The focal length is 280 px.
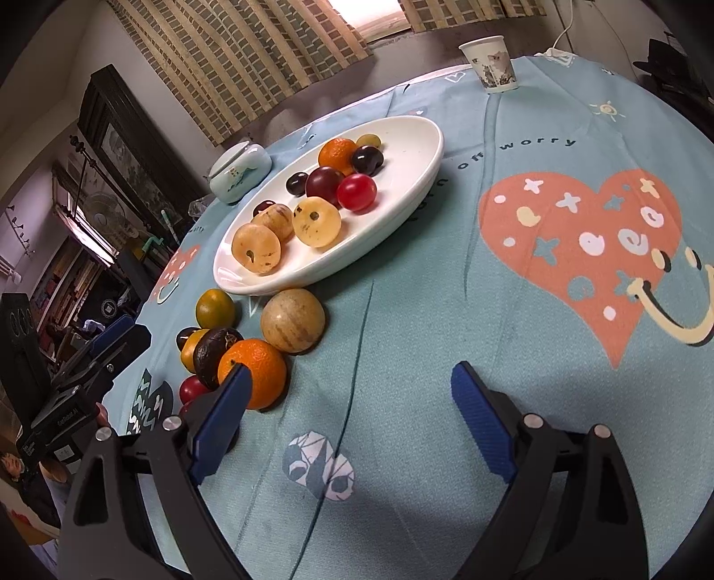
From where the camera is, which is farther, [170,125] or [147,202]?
[147,202]

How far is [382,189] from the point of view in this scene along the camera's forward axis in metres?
0.230

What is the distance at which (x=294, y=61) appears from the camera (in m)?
0.681

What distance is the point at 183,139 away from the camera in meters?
1.187

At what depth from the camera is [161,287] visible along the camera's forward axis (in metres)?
0.425

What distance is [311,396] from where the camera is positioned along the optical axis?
148mm

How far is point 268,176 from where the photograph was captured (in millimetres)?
484

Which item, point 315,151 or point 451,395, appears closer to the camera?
point 451,395

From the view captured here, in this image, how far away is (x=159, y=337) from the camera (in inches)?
12.14

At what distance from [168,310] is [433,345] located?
15.14 inches

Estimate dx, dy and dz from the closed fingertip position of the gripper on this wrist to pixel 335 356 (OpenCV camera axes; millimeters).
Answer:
(-12, 1, 25)

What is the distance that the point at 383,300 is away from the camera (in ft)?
0.528

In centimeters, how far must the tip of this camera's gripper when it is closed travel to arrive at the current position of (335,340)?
3.4

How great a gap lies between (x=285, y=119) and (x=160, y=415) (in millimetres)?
1235

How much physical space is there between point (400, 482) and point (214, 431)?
0.079 meters

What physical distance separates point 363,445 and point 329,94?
119.1 centimetres

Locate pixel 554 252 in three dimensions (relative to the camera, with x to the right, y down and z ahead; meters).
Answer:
(0.108, -0.021, 0.118)

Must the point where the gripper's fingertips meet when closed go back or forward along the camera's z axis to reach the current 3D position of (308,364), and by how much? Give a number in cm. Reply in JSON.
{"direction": "forward", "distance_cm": 3.0}

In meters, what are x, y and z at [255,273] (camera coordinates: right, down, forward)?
(-0.087, -0.016, 0.233)

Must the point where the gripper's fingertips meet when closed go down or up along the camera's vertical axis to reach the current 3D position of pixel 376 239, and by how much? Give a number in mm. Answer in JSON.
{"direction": "up", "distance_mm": 68}

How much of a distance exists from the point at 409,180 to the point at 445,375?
0.538 ft

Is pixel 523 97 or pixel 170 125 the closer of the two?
pixel 523 97

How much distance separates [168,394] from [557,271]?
330 mm

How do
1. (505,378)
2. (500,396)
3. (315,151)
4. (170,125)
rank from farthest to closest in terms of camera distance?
(170,125)
(315,151)
(505,378)
(500,396)

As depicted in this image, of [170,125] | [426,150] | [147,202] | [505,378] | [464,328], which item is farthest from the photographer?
[147,202]

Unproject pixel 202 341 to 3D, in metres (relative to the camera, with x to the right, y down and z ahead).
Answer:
(-0.104, 0.035, 0.166)

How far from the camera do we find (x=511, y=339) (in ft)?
0.359
